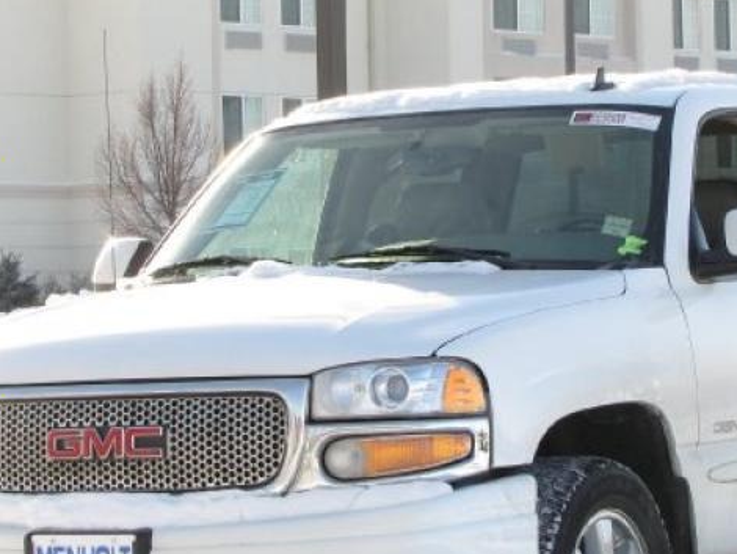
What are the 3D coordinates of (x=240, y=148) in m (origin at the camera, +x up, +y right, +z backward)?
(0.44, -0.44, -10.31)

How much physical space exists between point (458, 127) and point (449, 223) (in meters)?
0.47

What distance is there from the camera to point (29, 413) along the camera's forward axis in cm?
808

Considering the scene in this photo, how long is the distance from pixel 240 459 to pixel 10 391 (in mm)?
745

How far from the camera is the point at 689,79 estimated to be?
32.3 feet

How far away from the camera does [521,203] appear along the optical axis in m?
9.10

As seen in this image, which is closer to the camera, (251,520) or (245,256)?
(251,520)

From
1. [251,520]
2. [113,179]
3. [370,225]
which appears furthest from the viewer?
[113,179]

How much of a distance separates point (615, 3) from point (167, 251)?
2593 inches

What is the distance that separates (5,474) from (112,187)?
195 feet

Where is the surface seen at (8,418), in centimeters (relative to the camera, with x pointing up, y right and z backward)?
(-38, -97, -812)

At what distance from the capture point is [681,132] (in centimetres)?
921

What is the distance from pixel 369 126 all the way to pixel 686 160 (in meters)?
1.14

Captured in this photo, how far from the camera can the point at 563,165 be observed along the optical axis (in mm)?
9159

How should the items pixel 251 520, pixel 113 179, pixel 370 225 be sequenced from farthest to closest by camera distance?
pixel 113 179 → pixel 370 225 → pixel 251 520

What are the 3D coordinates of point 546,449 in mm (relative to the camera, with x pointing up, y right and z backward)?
(-474, 489, -8234)

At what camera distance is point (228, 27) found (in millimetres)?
69238

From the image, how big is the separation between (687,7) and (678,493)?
71.4 meters

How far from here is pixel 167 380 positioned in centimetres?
785

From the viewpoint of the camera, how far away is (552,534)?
786 centimetres

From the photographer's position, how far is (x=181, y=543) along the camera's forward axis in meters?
7.67

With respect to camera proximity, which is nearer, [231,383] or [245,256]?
[231,383]
